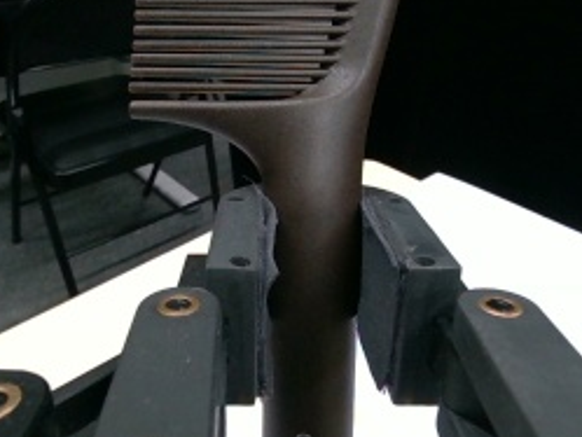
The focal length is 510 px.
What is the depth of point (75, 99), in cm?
125.2
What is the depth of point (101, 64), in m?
1.579
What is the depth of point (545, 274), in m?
0.446
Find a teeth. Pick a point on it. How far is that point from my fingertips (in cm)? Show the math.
Where the fingertips would meet: at (319, 263), depth ≈ 11.4 cm
Teeth: at (244, 12), depth ≈ 9.4 cm
Ahead = object depth - fingertip depth = 9.4 - 11.4 = -2.0 cm
Right of the fingertips ≈ -1.6 cm
Down from the fingertips ≈ -4.8 cm
Total distance = √(ahead² + right² + down²) = √((-2.0)² + (-1.6)² + (-4.8)²) = 5.4 cm
